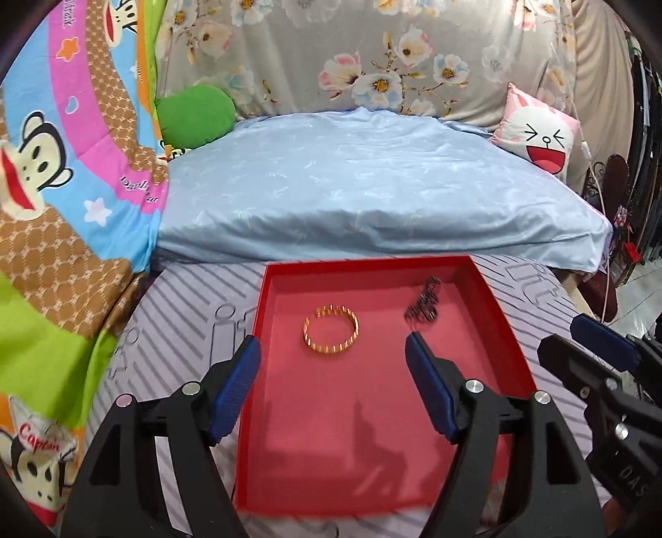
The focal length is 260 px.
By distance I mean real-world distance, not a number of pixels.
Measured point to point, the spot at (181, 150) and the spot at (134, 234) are 553 mm apart.
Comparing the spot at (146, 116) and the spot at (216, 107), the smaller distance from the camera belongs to the spot at (146, 116).
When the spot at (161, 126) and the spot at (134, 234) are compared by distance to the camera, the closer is the spot at (134, 234).
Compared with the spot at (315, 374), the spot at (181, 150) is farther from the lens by 490 mm.
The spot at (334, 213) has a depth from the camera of 384 mm.
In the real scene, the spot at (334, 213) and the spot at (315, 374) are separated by 243 mm, point to point.
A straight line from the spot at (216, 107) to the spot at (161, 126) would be 241 mm long.
